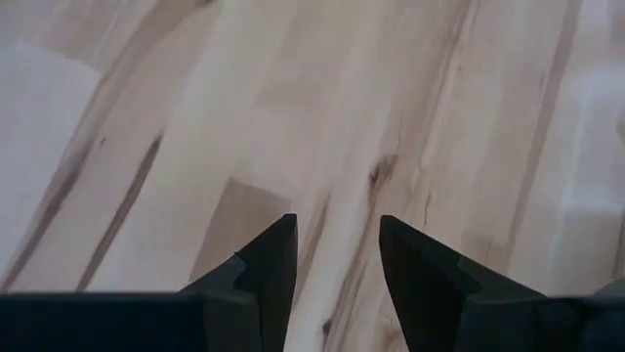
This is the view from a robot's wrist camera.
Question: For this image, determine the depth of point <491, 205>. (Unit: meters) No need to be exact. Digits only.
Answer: 0.25

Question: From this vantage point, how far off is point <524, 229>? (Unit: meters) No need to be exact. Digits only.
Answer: 0.26

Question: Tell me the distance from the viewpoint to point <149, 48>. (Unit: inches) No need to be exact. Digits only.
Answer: 8

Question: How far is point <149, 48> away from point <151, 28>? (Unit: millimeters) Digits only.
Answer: 12

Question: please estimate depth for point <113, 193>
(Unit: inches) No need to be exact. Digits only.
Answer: 7

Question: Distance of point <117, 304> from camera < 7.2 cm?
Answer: Yes

